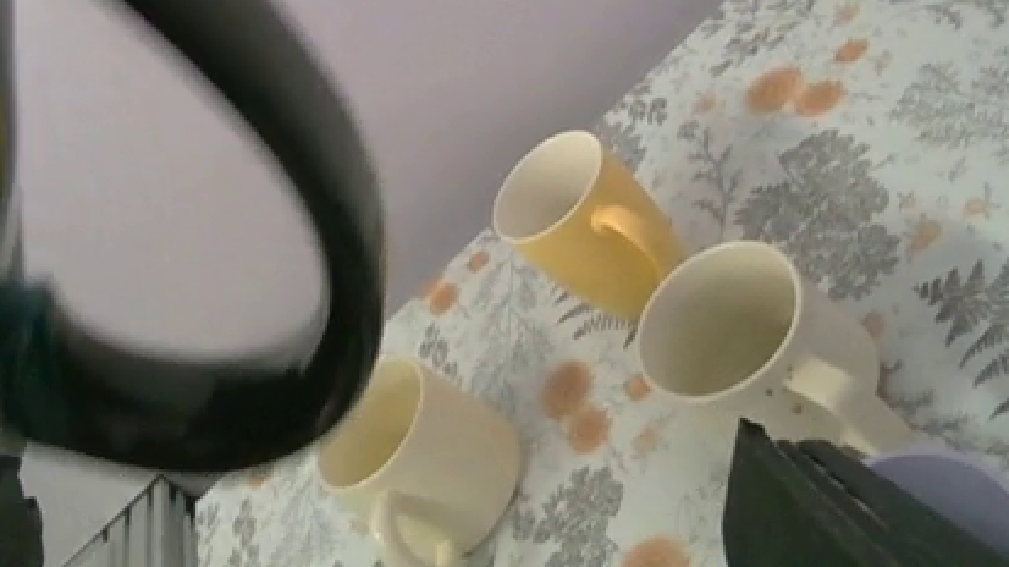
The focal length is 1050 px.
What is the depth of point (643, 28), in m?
0.856
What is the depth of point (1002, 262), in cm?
49.1
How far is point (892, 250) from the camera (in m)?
0.540
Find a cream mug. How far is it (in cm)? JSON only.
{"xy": [741, 301], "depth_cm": 53.2}
